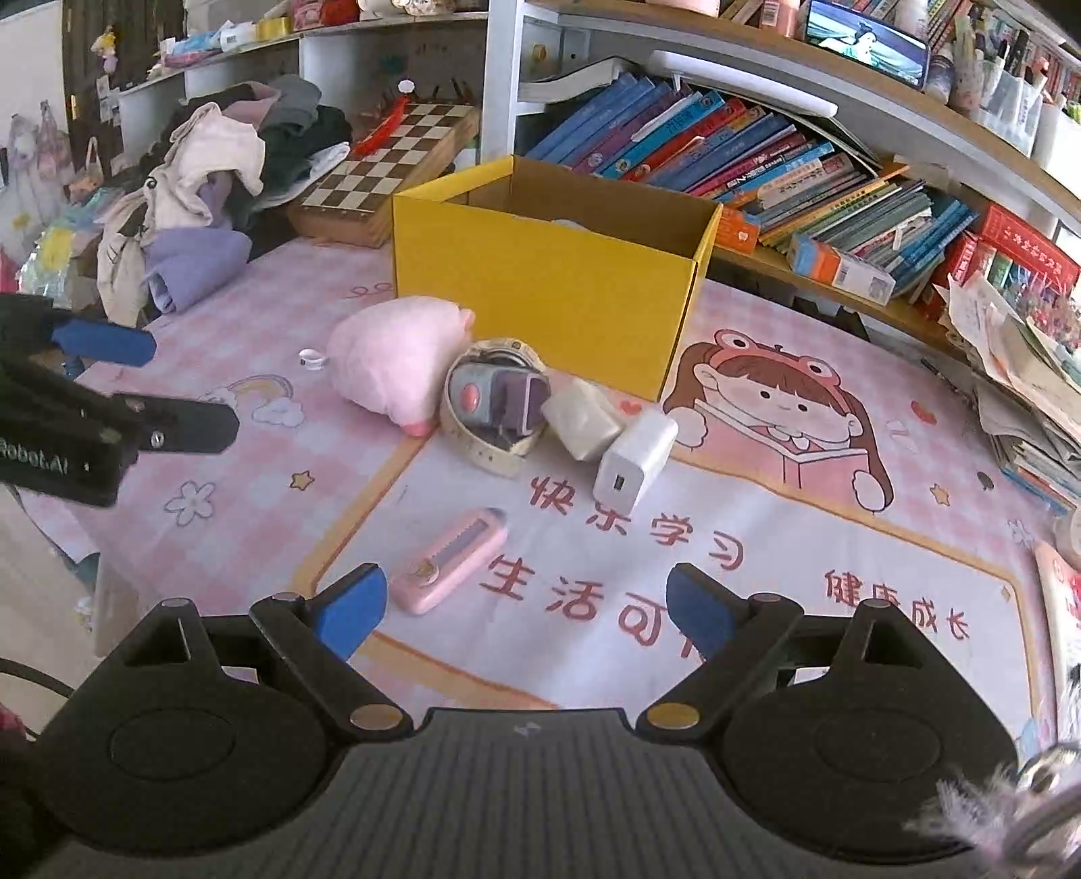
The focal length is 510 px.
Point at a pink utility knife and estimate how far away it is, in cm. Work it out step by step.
Pixel: (450, 562)
Edges: (435, 542), (466, 578)
Size in the image = √((466 - 435)² + (578 - 542)²) = 48 px
Actual size ≈ 2.4 cm
Distance from the camera = focal length × actual size / size in the image = 510 × 2.4 / 48 = 25.5 cm
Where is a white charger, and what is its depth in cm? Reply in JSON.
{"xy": [636, 462], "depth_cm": 27.0}
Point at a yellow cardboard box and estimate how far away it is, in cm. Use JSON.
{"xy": [548, 271], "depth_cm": 34.8}
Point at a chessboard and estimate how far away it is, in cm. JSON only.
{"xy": [392, 163], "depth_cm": 56.0}
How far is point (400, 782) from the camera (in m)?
0.044
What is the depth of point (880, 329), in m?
0.526
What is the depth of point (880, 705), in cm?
4.8
